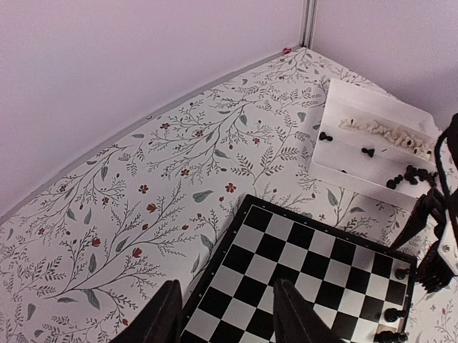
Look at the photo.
TCP lateral offset to the board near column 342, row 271: right 15 centimeters
depth at the board: 27 centimeters
